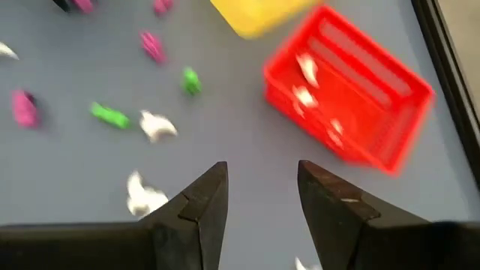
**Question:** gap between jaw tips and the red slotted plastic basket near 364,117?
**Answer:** roughly 9.0 inches

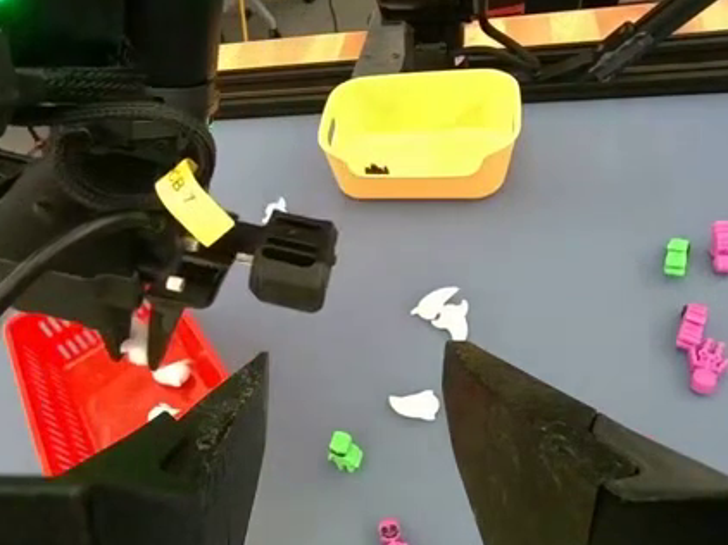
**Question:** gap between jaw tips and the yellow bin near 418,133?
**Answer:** roughly 17.5 inches

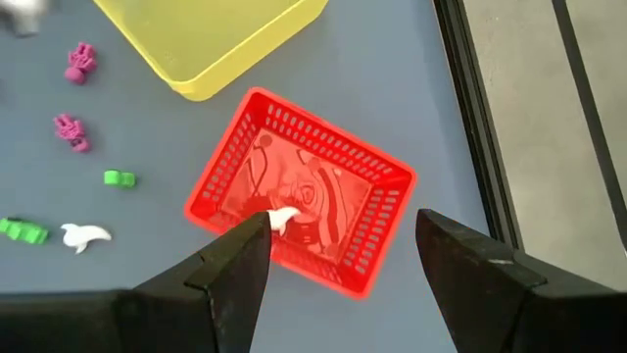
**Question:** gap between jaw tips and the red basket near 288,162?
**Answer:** roughly 7.6 inches

